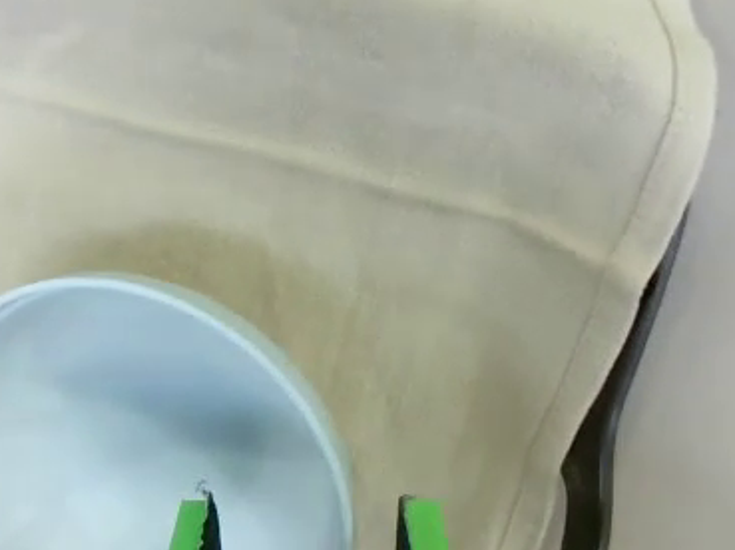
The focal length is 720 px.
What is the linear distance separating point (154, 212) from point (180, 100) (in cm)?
3.2

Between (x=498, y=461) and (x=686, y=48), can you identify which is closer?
(x=686, y=48)

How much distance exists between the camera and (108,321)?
0.17 m

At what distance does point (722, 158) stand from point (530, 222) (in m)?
0.06

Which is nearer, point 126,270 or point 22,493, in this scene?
point 22,493

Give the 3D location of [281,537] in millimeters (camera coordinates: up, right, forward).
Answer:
(-66, -21, 174)

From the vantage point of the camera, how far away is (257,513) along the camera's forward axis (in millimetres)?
180

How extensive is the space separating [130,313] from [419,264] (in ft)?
0.24

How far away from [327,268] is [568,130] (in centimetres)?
7.1

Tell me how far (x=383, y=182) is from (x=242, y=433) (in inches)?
2.92

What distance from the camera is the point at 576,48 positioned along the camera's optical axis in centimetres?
17.2

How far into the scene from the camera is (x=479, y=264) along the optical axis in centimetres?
18.7

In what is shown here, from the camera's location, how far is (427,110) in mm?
179

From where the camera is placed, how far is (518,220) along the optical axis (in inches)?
7.19

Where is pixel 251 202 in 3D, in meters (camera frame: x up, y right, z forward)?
(0.020, -0.030, 0.190)

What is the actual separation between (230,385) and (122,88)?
0.09 m

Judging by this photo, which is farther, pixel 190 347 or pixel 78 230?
pixel 78 230

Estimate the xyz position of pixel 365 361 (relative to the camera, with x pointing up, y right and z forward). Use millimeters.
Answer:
(-23, 0, 194)

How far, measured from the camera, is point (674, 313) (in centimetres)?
18.9

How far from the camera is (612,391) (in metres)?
0.17

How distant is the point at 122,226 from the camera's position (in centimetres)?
19.5
